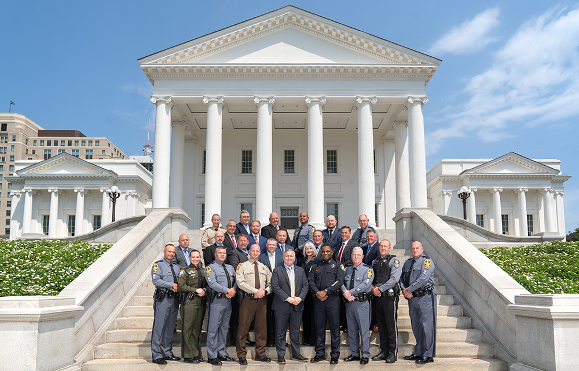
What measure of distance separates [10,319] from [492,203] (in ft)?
162

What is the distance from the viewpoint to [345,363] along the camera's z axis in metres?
8.45

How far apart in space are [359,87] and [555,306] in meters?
21.6

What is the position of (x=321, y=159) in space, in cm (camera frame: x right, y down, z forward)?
(182, -149, 2638)

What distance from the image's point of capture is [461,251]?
10.6 meters

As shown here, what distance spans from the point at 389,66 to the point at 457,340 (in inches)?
799

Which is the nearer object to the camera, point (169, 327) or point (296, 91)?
point (169, 327)

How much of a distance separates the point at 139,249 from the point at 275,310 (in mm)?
4856

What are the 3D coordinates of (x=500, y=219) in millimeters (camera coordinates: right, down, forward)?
(21709, 3484, 47062)

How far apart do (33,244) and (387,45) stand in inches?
835

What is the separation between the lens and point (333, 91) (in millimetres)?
27219

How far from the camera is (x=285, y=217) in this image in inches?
1332

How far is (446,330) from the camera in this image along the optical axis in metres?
9.33

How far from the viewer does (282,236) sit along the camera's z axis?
33.4 feet

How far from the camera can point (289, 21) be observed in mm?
28000

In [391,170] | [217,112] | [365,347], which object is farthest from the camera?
[391,170]

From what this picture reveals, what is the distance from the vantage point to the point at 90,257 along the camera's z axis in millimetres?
13820

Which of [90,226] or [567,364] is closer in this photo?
[567,364]

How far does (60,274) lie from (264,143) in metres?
15.7

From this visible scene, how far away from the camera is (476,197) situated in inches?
1950

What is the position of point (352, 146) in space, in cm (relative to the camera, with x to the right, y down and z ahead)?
(476, -289, 3438)

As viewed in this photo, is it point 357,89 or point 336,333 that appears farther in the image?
point 357,89

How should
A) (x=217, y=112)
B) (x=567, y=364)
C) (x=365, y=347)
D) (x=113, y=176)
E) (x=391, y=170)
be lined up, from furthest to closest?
(x=113, y=176), (x=391, y=170), (x=217, y=112), (x=365, y=347), (x=567, y=364)
